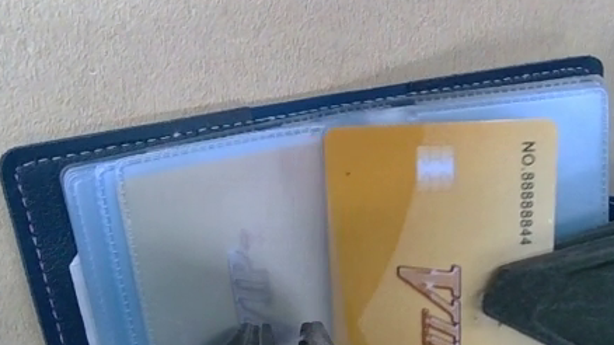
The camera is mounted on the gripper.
If each half of the frame held a separate inventory, which half's inventory, right or left, would contain the yellowish credit card at (439, 187)? -> right
Facing the same way as the lens, would the card holder at (35, 164) be off to your right or left? -> left
After a pan to centre the yellowish credit card at (439, 187) that stops halfway, on which side of centre does the yellowish credit card at (439, 187) remain, left or right? -> right
